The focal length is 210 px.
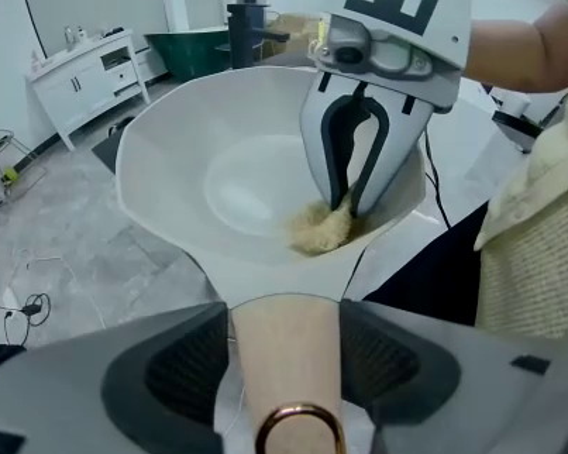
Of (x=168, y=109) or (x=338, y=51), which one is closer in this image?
(x=338, y=51)

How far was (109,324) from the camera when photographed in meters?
0.830

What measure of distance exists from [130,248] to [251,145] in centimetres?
111.9

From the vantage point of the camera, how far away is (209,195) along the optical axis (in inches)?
9.69

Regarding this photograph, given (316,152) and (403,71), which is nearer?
(403,71)

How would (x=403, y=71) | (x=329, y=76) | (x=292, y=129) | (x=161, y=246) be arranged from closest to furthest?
(x=403, y=71) < (x=329, y=76) < (x=292, y=129) < (x=161, y=246)

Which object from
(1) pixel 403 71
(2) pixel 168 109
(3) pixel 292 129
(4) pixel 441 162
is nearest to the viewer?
(1) pixel 403 71

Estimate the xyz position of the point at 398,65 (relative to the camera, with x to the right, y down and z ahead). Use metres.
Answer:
(0.073, -0.099, 0.101)

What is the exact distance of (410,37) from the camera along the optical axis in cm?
7.8

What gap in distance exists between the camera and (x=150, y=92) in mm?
2009

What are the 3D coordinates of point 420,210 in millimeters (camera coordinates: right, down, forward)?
(878, -86, 1234)

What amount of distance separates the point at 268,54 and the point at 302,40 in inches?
23.47

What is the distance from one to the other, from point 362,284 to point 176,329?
104.7 centimetres

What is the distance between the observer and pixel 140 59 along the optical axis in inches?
69.04

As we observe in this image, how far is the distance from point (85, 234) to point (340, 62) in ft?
5.206

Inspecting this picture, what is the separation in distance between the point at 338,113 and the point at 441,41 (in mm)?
87

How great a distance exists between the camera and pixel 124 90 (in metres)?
1.594

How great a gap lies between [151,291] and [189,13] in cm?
344.0

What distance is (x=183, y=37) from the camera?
4.893ft

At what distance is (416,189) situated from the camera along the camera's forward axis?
0.151 metres

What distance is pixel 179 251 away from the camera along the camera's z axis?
1047mm

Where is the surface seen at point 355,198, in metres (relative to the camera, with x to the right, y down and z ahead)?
(0.056, -0.022, 0.160)

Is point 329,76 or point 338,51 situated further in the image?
point 329,76
